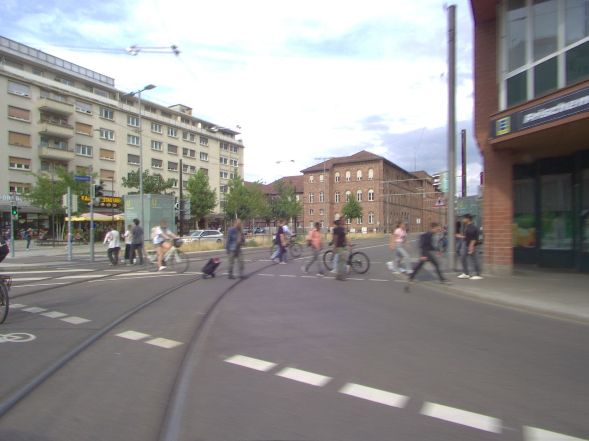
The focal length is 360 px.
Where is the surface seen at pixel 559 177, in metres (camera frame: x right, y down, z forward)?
(8.55, -1.35, 12.23)

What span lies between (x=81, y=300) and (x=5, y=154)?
42.9 m

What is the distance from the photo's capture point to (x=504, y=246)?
10.8 m

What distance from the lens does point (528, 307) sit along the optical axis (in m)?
7.19

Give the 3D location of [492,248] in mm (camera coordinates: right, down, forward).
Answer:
(5834, 815, 11031)

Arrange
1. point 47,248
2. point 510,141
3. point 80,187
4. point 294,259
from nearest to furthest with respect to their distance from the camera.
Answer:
point 510,141 → point 294,259 → point 47,248 → point 80,187

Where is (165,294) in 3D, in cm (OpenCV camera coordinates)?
(-303, 168, 832)

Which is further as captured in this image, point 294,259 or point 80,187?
point 80,187

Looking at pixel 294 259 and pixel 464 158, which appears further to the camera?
pixel 464 158

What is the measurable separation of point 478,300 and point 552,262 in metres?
5.91

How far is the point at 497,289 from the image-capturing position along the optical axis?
892 cm

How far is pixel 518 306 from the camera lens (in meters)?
7.34

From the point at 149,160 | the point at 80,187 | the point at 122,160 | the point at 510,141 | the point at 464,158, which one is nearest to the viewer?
the point at 510,141

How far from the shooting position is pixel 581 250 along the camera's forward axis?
11.1 metres

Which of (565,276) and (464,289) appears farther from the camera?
(565,276)

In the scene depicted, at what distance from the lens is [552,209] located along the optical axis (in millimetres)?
12304

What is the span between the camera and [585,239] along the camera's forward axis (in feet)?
36.4

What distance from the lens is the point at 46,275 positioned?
11.4 m

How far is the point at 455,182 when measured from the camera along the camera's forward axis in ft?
39.4

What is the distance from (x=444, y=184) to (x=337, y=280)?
4.82 metres

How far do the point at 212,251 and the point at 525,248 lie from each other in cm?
1613

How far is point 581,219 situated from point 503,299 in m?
5.49

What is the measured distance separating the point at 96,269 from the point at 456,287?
478 inches
